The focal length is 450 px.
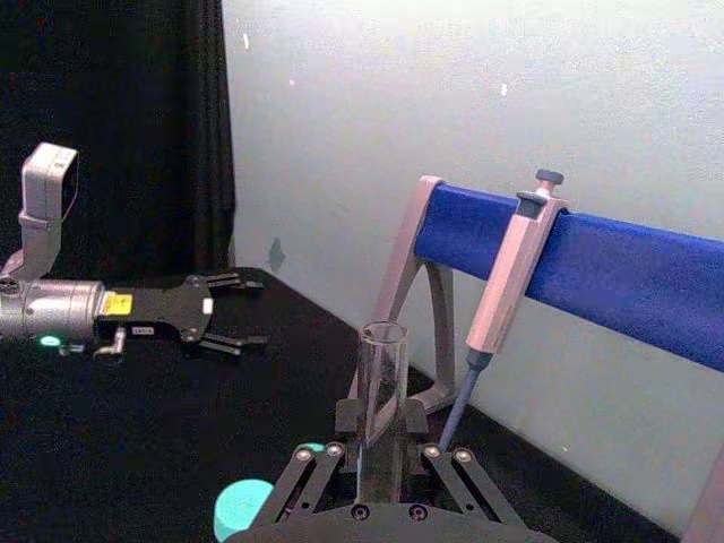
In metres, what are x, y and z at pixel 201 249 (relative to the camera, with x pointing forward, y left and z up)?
(1.037, 0.367, 0.052)

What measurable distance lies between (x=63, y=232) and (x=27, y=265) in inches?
24.33

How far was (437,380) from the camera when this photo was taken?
53.9 cm

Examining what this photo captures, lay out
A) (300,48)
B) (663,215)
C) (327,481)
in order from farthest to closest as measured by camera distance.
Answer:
(300,48) > (663,215) > (327,481)

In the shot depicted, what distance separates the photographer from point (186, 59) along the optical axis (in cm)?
92.5

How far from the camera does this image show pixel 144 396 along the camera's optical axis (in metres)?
0.51

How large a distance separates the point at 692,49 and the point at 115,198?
37.50 inches

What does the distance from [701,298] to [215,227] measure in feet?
3.13

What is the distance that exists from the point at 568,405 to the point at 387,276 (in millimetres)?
228

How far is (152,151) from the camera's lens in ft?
3.06

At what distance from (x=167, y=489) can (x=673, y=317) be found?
1.329 feet

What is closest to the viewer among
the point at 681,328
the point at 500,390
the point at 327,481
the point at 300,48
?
the point at 327,481

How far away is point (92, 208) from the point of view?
89.1 centimetres

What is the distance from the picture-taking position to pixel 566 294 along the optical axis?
306 millimetres

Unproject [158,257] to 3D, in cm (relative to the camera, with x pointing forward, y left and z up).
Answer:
(100.5, 45.4, 3.3)

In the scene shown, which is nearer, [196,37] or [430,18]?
[430,18]

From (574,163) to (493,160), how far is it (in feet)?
0.29

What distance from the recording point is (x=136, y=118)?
89.7cm

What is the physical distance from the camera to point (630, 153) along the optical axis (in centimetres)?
37.4

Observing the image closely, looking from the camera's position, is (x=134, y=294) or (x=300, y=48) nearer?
(x=134, y=294)

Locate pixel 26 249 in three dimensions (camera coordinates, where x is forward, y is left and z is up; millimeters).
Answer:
(333, 251, 17)

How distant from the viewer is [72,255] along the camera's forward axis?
0.89 metres

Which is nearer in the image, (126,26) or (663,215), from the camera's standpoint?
(663,215)
